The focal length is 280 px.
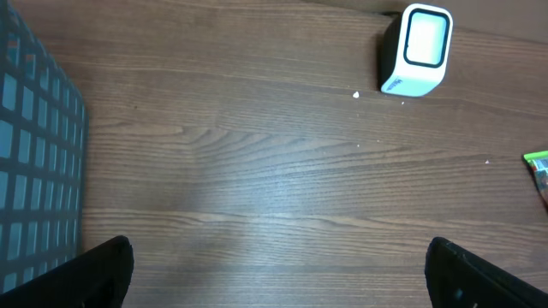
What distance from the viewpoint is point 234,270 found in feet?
1.25

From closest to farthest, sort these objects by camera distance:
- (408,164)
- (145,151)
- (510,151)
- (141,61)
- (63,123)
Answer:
1. (63,123)
2. (145,151)
3. (141,61)
4. (408,164)
5. (510,151)

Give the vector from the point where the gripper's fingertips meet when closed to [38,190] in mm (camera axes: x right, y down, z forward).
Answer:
(-201, -3, 140)

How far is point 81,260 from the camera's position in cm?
7.5

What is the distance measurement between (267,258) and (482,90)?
0.51 metres

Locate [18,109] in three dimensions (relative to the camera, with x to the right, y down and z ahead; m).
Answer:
(-0.197, -0.035, 0.211)

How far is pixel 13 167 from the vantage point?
20.1 cm

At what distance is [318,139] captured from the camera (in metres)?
0.45

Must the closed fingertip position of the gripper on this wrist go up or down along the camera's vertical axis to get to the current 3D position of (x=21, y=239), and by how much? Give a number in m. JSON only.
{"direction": "down", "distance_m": 0.031}

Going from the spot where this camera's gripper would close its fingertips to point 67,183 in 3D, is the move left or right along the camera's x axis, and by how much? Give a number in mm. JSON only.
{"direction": "left", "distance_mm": 219}

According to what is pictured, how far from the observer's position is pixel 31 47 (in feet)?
0.76

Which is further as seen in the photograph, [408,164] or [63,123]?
[408,164]

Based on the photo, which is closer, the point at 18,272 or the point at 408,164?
the point at 18,272

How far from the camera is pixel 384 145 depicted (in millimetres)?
466

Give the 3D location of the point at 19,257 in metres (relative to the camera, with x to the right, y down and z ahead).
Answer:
(-0.193, 0.077, 0.208)

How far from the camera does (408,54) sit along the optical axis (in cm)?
42.9

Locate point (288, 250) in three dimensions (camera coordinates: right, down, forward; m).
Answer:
(0.018, 0.137, 0.401)

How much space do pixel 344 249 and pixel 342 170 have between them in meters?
0.12

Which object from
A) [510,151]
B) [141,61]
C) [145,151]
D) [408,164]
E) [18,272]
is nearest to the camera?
[18,272]

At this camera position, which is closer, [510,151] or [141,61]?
[141,61]

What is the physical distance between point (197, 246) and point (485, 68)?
0.62 m

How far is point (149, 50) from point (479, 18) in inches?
25.05

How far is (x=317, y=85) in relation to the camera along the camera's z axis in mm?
465

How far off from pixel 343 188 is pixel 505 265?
311 mm

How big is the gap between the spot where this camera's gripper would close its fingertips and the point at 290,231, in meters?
0.32

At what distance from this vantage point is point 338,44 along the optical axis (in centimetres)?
49.0

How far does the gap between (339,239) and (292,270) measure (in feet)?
0.28
